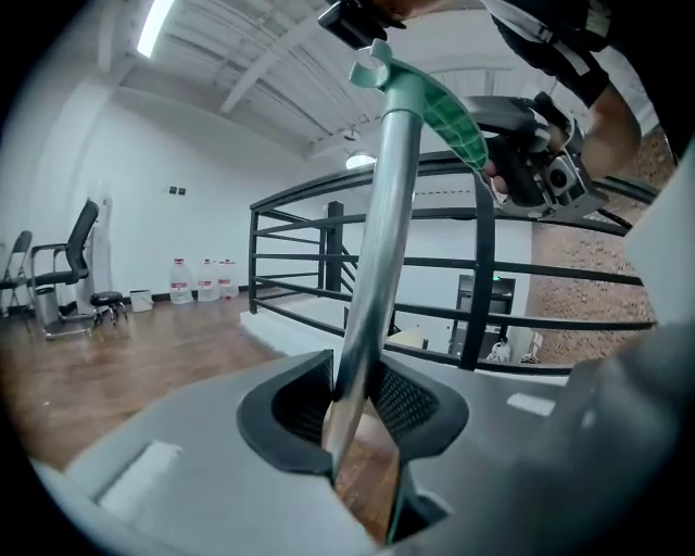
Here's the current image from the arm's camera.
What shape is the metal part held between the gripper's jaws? a long, thin cylinder
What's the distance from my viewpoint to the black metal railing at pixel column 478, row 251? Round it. 0.4 m.
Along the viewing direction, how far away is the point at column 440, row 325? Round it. 4.5 m.
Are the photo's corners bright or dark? dark
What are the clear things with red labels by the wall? large plastic bottles
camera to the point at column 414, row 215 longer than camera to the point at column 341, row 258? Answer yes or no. No.
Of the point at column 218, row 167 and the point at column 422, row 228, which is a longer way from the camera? The point at column 422, row 228.
